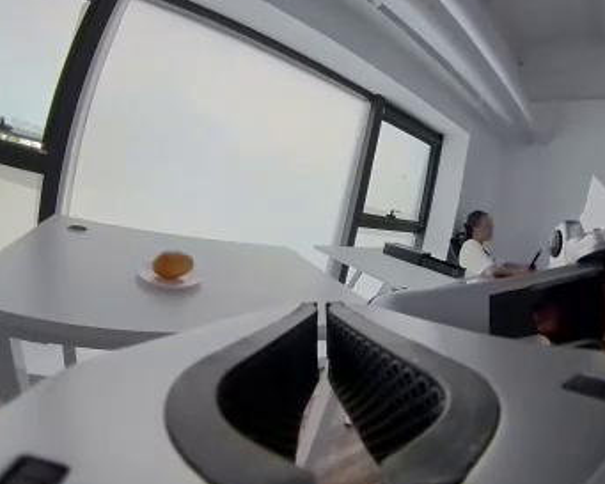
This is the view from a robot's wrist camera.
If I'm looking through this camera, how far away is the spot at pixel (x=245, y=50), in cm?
The depth is 114.1 cm.
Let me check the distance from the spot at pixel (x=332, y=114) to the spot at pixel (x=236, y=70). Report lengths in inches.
About 25.8 in apart.
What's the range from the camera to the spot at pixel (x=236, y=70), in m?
1.159 m, roughly.
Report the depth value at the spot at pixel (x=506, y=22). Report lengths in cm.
Somewhere near 167.4 cm.
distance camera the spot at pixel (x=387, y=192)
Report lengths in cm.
Maybe 195.7 cm.
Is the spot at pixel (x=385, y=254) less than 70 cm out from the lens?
no
